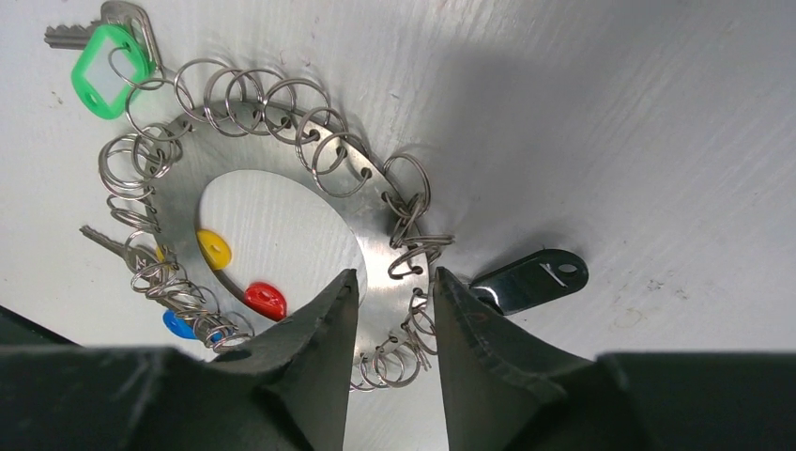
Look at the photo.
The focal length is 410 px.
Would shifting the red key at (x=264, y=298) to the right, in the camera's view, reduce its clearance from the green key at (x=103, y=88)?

No.

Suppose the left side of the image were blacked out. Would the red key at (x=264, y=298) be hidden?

Yes.

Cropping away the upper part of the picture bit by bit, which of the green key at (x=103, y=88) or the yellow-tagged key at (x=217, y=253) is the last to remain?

The yellow-tagged key.

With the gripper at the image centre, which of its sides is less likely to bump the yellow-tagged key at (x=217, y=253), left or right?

Right.

